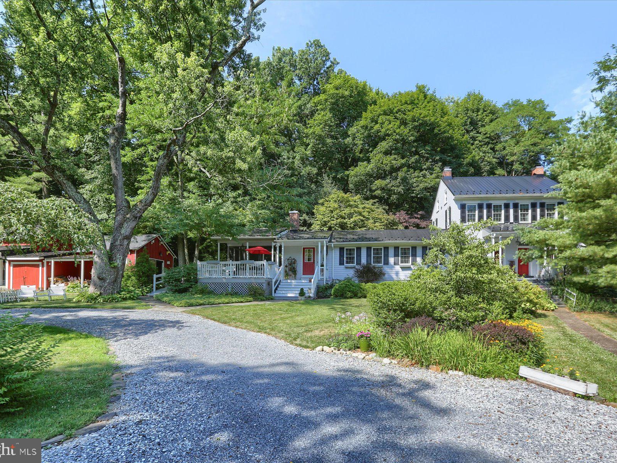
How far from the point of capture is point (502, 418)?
4221 mm

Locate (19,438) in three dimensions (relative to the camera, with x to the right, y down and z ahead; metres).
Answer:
(-3.00, 2.14, 3.40)

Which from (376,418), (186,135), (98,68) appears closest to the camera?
(376,418)

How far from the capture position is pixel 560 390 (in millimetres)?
5114

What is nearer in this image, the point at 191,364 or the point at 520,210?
the point at 191,364

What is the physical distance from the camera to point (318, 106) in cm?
3470

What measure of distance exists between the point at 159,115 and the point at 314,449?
717 inches

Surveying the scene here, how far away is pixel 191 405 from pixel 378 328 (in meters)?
4.61

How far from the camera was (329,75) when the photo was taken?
38.6 meters

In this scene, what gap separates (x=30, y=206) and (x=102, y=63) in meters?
12.4

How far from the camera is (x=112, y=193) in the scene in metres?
22.0

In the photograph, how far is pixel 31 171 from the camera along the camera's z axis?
84.3ft

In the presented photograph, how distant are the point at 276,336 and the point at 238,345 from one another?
1.29 meters

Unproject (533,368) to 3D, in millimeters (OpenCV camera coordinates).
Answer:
(4037, 2445, 5715)

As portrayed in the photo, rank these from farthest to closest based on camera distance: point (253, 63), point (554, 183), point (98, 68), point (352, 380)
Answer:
point (253, 63) > point (554, 183) > point (98, 68) > point (352, 380)

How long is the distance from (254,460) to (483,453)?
2397 millimetres

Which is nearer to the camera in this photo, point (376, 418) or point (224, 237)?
point (376, 418)

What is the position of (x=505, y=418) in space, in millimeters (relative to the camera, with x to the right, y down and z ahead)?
(2613, 2466, 4232)

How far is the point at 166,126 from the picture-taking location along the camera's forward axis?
15278mm

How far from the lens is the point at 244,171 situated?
17740mm

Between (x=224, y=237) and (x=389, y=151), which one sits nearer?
(x=224, y=237)

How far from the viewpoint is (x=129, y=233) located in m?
15.9

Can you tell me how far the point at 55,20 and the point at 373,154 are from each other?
973 inches
